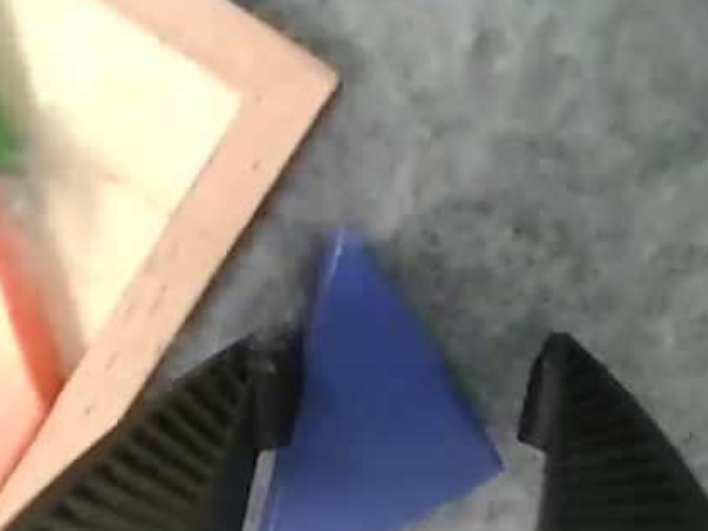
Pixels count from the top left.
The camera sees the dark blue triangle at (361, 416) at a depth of 11.8 cm.
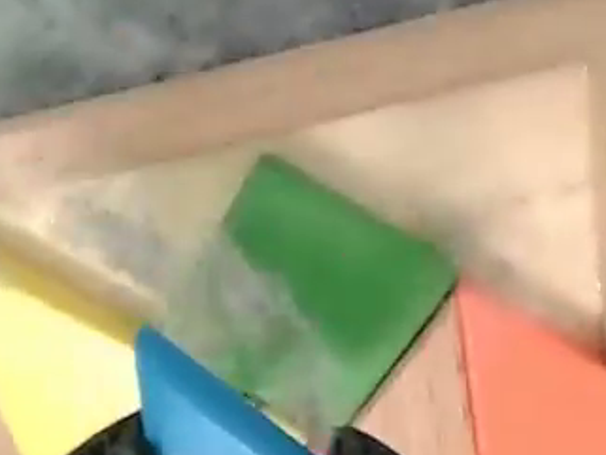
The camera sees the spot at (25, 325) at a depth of 13.9 cm.
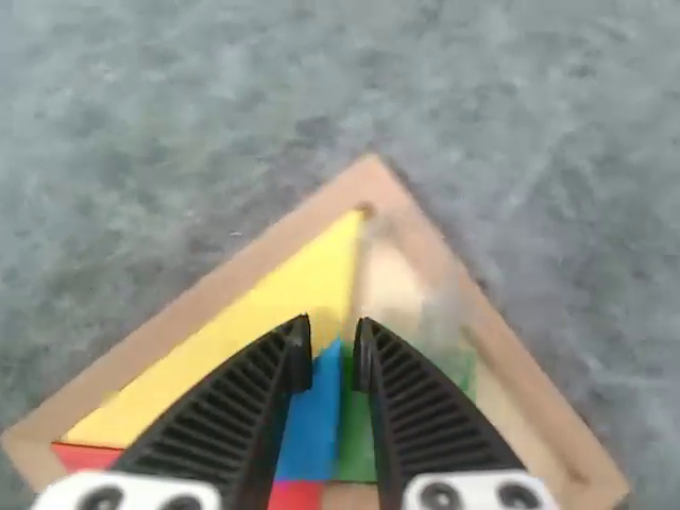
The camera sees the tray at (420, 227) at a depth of 13.9 cm.
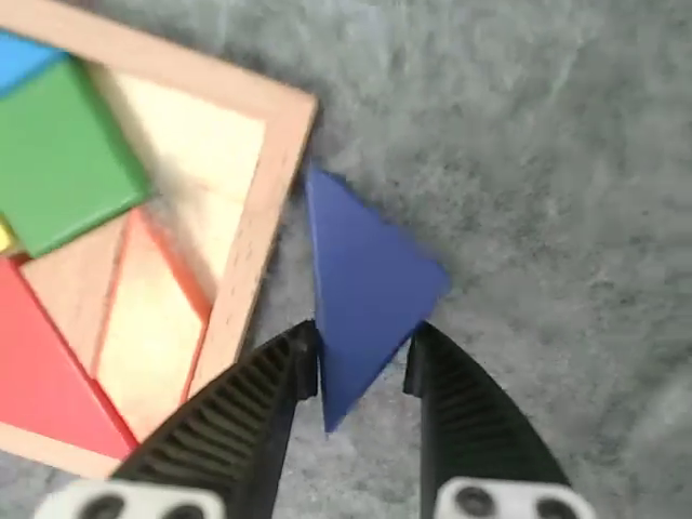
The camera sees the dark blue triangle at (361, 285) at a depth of 11.4 cm.
